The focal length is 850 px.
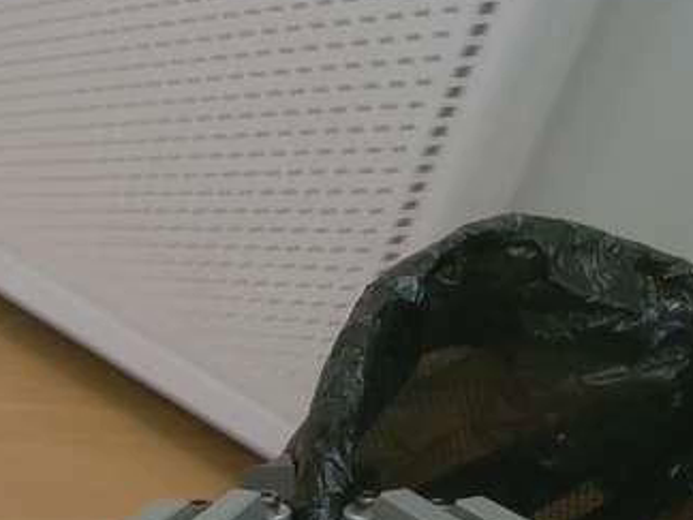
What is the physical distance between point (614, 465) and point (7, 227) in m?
0.65

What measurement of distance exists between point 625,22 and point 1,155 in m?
0.67

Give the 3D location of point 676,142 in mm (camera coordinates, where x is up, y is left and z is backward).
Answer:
(128, -358, -960)

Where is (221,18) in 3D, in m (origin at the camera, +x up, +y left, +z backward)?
(0.174, 0.091, -0.606)

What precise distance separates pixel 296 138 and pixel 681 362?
390mm

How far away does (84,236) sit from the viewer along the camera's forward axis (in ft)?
2.38

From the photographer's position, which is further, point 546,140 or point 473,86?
point 546,140

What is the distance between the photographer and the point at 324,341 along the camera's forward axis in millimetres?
651

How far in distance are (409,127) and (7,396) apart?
0.44m

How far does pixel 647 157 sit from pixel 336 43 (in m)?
0.53

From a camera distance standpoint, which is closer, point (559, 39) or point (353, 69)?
point (353, 69)

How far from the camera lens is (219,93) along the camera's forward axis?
62.5 centimetres

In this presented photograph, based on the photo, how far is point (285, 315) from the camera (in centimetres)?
65.9

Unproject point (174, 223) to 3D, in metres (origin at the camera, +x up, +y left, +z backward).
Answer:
(0.029, 0.140, -0.678)

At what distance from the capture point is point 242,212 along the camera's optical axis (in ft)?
2.12

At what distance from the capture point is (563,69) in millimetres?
733

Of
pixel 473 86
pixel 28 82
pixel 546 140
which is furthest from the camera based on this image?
pixel 546 140

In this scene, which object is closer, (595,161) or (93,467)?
(93,467)

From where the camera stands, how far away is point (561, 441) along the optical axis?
0.27m

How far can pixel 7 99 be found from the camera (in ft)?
2.35

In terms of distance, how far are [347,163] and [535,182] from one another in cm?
46.3

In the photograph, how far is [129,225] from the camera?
0.70 meters

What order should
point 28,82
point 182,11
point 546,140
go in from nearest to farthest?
1. point 182,11
2. point 28,82
3. point 546,140
